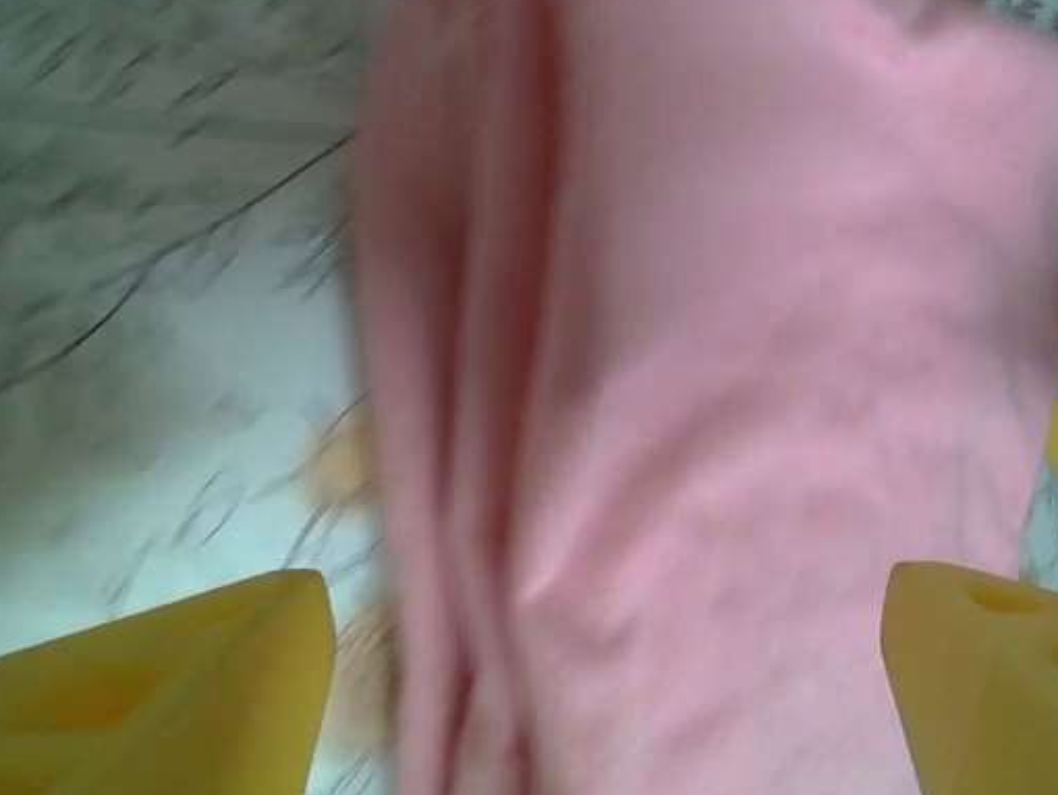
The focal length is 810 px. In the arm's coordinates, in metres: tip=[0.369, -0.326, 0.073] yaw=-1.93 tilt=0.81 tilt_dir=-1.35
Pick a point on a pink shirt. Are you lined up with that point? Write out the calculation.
Pink shirt: at (754, 347)
Where the gripper would land if it went straight down: (409, 512)
Offset right in the image ~ 0.051 m
Offset up in the image ~ 0.024 m
Image right, in the arm's axes = (cos(yaw), sin(yaw)) = (cos(-1.93), sin(-1.93)) = (-0.352, -0.936)
Image up, in the arm's axes = (-sin(yaw), cos(yaw)) = (0.936, -0.352)
Move = offset right * image right + offset up * image up = 0.051 * (-0.352, -0.936) + 0.024 * (0.936, -0.352) = (0.005, -0.056) m
Goal = tip + move = (0.369, -0.326) + (0.005, -0.056) = (0.374, -0.382) m
Length of the move = sqrt(0.005**2 + (-0.056)**2) = 0.056 m
Lined up (within 0.02 m)? 0.056 >= 0.02, so no
